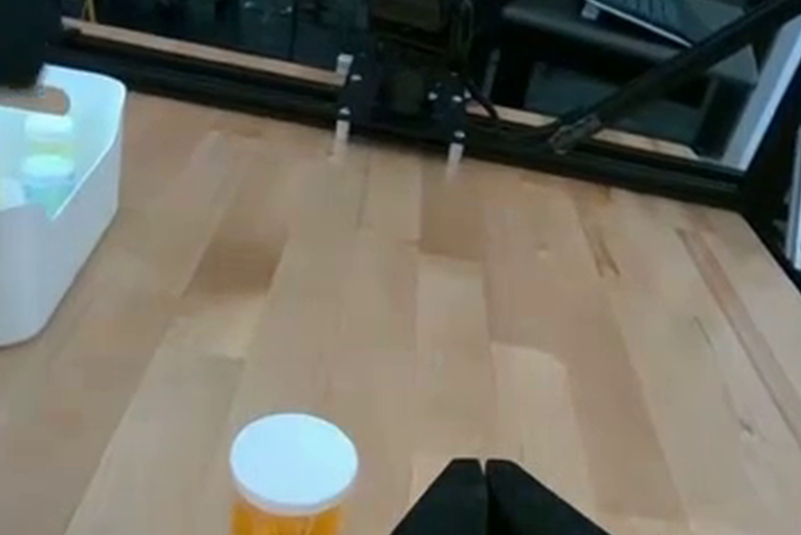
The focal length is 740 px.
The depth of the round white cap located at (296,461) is 261 mm.
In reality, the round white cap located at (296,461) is 44 mm wide.
